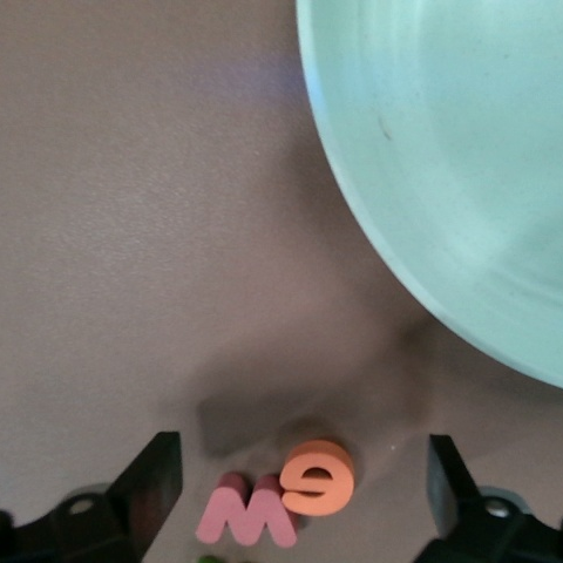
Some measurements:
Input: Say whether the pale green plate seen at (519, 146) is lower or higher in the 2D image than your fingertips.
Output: higher
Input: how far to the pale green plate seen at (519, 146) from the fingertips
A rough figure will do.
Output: roughly 5 inches
